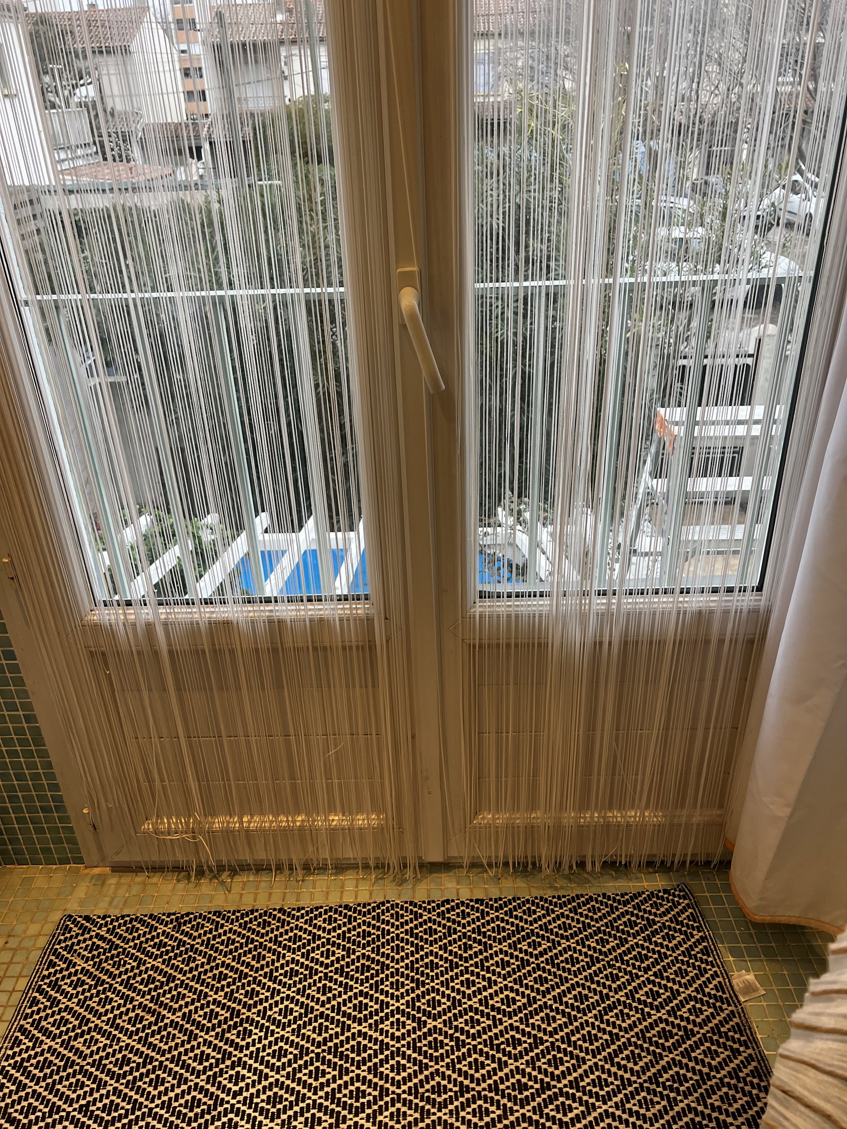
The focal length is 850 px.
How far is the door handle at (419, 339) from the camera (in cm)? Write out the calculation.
Opposite edges: (405, 286), (435, 393)
Actual size: about 14.4 cm
Apparent size = sqrt((435 - 405)^2 + (393 - 286)^2) = 111 px
Distance = focal length * actual size / apparent size = 850 * 14.4 / 111 = 110.3 cm
